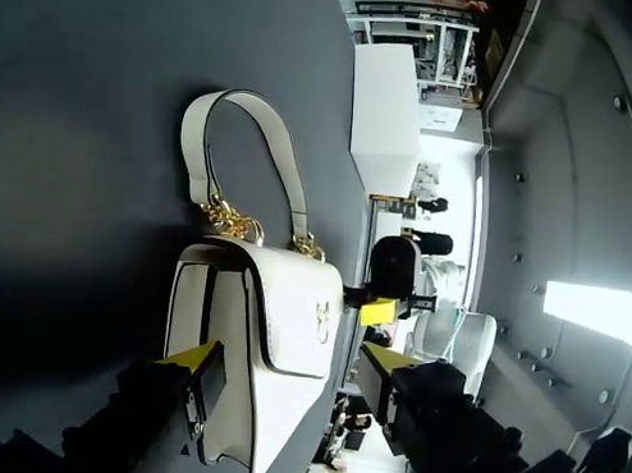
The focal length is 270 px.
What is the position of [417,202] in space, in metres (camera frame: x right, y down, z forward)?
(1.929, -0.652, 4.860)

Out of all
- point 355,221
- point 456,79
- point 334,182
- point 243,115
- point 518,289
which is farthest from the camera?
point 518,289

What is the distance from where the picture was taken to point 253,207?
20.7 centimetres

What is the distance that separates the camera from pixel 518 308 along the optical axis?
3.505 m

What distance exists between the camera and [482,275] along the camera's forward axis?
4504 mm

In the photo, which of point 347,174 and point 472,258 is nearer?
point 347,174

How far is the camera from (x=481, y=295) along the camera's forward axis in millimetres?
4437

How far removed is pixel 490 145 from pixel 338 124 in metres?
5.350

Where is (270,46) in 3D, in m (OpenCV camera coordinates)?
(-0.035, -0.169, 0.194)

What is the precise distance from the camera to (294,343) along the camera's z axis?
142 mm

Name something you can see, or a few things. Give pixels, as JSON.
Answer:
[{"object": "chain links", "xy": [229, 219]}]

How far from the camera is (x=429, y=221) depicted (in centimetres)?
502.0

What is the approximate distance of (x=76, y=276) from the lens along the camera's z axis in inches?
2.85

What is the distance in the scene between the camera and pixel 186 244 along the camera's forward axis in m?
0.137

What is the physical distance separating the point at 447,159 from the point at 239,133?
5830 millimetres

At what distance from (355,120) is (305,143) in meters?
0.306

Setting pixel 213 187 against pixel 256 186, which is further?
pixel 256 186

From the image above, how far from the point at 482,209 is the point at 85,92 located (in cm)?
564.1
